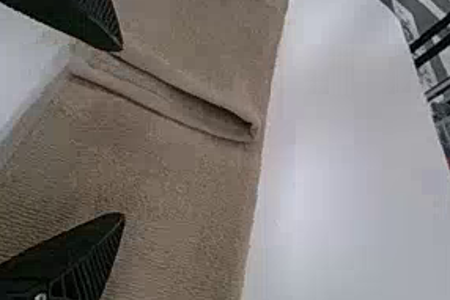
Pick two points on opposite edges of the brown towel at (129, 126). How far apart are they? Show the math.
Physical size ~ 16.8 cm
Endpoints: (30, 111), (260, 147)
Apparent size = sqrt((260 - 30)**2 + (147 - 111)**2) = 233 px
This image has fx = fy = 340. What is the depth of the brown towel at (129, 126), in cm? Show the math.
Depth = focal length * physical size / apparent size = 340 * 16.8 / 233 = 24.5 cm
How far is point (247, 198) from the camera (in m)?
0.265
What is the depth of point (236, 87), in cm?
31.0
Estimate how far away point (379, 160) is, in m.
0.423
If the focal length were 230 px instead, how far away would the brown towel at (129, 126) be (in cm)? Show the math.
Depth = focal length * physical size / apparent size = 230 * 16.8 / 233 = 16.6 cm
